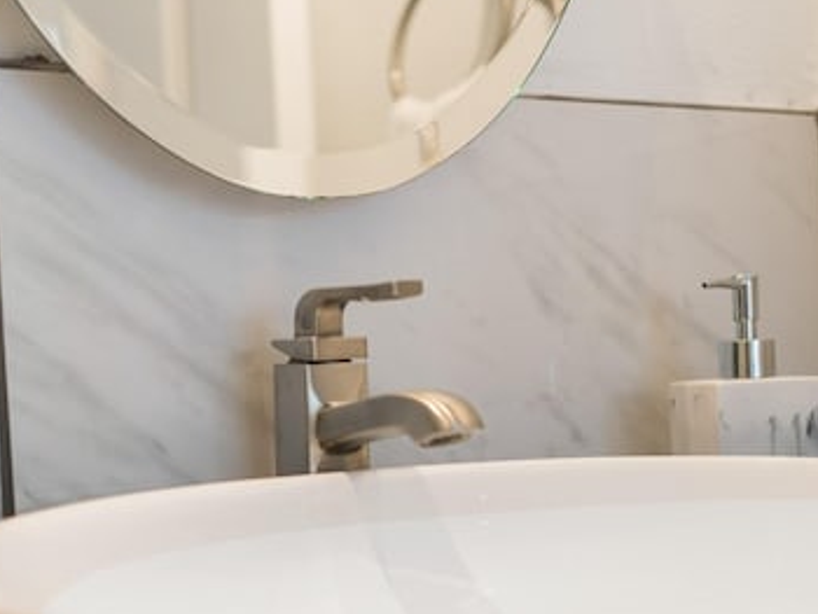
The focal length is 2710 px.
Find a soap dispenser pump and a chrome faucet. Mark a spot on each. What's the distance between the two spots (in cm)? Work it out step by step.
Soap dispenser pump: at (749, 395), depth ≈ 150.5 cm
Chrome faucet: at (342, 393), depth ≈ 138.4 cm
Offset in the image plane ≈ 22.1 cm
Depth offset = 150.5 - 138.4 = 12.1 cm
Total distance = sqrt(offset in the image plane^2 + depth offset^2) = sqrt(22.1^2 + 12.1^2) = 25.2 cm
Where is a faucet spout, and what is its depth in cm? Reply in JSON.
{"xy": [396, 421], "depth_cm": 129.6}
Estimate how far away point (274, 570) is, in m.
1.297
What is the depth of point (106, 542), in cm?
123.0
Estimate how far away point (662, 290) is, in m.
1.616
